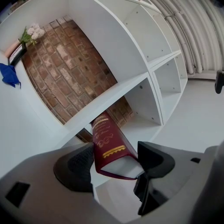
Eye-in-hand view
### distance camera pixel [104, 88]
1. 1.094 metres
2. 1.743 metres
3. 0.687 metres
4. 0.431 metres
4

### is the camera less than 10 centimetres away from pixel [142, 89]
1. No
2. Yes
1

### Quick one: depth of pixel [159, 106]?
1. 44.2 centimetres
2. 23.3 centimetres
2

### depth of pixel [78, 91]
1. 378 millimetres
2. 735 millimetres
1

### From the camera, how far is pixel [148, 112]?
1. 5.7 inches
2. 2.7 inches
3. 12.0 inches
3

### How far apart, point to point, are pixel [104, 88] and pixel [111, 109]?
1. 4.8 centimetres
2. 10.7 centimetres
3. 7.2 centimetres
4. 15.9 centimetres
4

